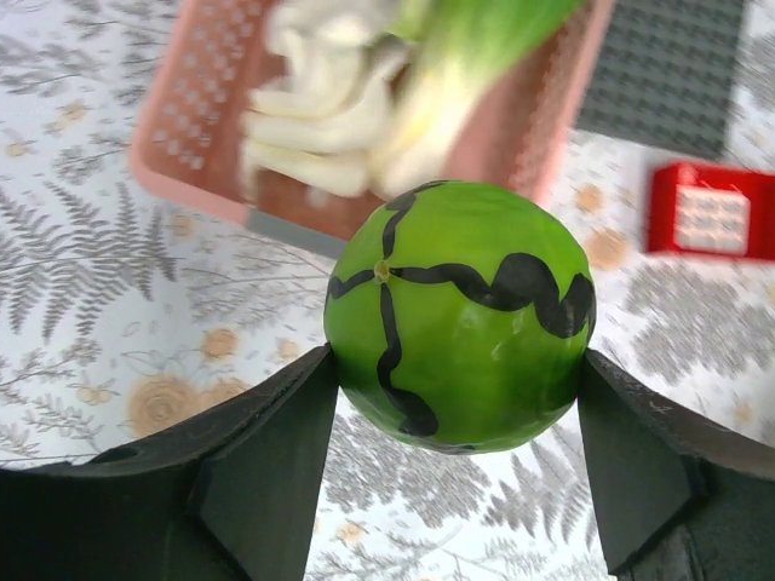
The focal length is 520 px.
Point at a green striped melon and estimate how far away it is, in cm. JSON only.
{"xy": [459, 315], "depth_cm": 11.7}
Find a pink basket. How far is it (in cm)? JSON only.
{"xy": [196, 134], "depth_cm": 30.0}
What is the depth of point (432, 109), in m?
0.297
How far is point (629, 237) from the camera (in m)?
0.382
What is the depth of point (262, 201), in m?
0.302
